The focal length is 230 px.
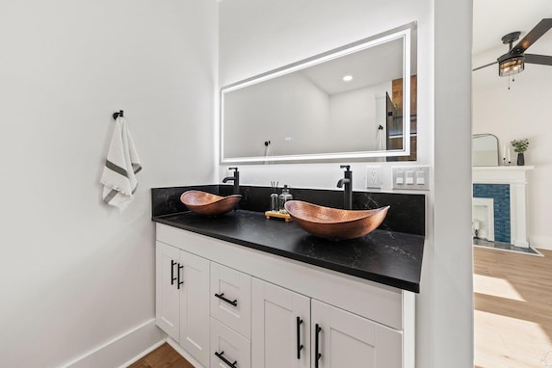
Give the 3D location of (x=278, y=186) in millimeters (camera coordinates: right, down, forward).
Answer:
(26, 12, 1647)

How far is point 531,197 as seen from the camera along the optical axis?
3.50m

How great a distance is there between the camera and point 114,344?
1446 millimetres

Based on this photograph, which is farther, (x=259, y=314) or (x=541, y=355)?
(x=541, y=355)

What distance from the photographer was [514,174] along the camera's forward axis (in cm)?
348

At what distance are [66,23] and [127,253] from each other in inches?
51.5

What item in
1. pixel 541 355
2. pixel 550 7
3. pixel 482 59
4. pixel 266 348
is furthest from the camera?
pixel 482 59

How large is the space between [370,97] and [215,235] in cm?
112

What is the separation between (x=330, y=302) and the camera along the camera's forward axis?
809 millimetres

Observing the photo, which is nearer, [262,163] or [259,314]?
[259,314]

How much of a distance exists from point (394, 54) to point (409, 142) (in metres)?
0.47

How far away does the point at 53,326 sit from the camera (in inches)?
49.0

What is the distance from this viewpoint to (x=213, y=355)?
1233 mm

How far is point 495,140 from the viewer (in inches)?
148

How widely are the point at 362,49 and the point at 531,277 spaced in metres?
3.26

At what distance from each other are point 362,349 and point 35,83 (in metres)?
1.79

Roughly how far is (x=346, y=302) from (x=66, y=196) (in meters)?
1.44

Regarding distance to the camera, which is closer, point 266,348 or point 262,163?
point 266,348

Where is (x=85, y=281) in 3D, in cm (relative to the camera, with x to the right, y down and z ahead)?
(-104, 53, 134)

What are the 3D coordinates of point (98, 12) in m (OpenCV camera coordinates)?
(-1.00, -0.98, 1.34)

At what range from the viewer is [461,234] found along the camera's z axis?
3.25 ft

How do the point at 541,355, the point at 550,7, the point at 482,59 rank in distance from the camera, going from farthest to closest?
the point at 482,59, the point at 550,7, the point at 541,355

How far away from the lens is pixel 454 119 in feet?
3.27
